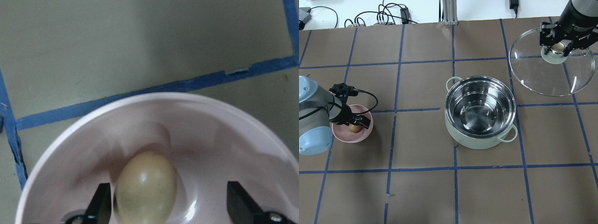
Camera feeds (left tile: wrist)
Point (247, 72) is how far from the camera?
172 mm.
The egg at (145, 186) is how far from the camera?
139 mm.
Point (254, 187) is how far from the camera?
153 mm.
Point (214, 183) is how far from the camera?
168 mm.
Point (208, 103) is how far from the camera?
143 mm.
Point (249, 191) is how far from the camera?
155 mm.
